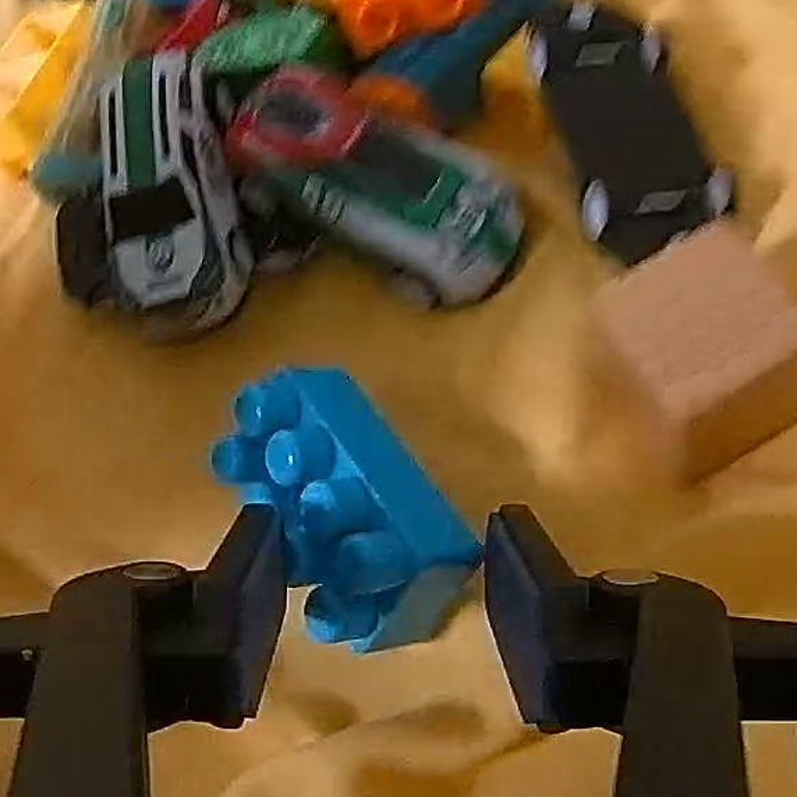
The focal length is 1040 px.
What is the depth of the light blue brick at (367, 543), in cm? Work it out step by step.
Physical span ≈ 4.5 cm
Edges: (268, 376), (425, 641)
Span in the image = √((425 − 268)² + (641 − 376)²) = 308 px
Depth = focal length × physical span / span in the image = 1040 × 4.5 / 308 = 15.2 cm
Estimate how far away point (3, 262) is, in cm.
25.4
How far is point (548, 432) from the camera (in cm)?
19.1
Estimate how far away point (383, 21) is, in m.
0.229
